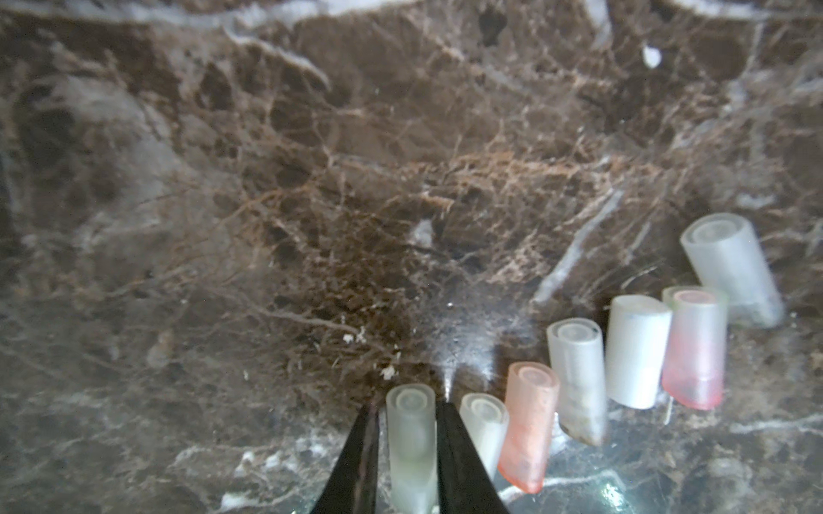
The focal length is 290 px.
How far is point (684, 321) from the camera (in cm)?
9.1
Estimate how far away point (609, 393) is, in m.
0.096
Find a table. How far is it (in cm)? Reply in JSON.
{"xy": [311, 178], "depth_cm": 8.0}
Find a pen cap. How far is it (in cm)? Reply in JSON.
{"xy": [412, 448], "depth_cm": 8.8}
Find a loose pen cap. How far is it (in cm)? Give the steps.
Location: (637, 356)
Edge pixels: (625, 405), (644, 295)
Span in pixels = √((644 - 625)² + (405 - 295)²) = 112 px
Real span ≈ 3.4 cm
Distance = focal length · real span / span in pixels = 290 · 3.4 / 112 = 8.8 cm
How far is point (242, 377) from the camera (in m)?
0.089
